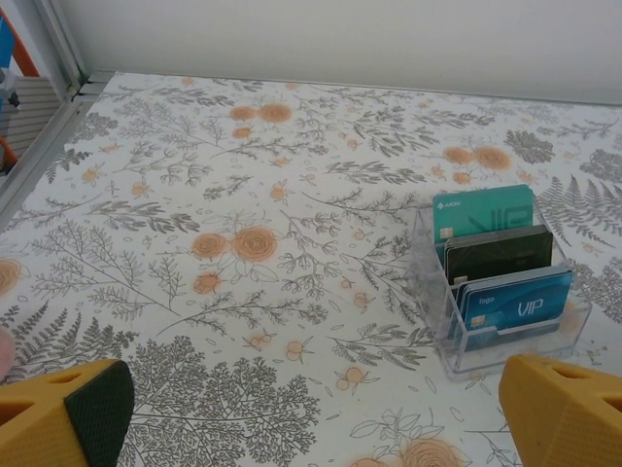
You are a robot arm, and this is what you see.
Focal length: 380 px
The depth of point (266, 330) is 30 cm.
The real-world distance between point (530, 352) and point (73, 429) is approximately 31 cm.
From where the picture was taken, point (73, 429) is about 7 cm away.
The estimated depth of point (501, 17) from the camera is 50 cm.
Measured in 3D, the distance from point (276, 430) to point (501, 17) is 55 cm.
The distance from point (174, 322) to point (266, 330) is 7 cm.
